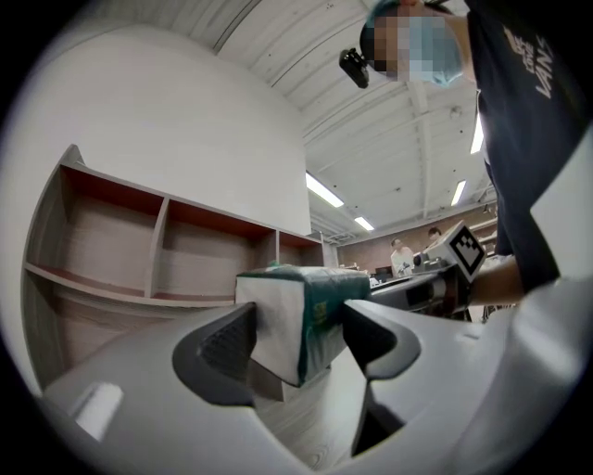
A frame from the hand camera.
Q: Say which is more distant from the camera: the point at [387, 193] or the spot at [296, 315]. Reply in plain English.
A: The point at [387, 193] is the more distant one.
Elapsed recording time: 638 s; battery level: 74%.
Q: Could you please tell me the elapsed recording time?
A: 638 s.
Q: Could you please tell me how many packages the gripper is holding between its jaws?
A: One package.
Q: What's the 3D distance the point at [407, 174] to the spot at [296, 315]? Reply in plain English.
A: approx 3.35 metres
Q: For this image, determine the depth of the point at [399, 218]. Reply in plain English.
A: That's 3.91 metres.
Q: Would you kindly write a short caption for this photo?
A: A gripper holds a white and green package in front of an empty shelf unit.
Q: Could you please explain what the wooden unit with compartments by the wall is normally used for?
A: It is normally used for storing or displaying items.
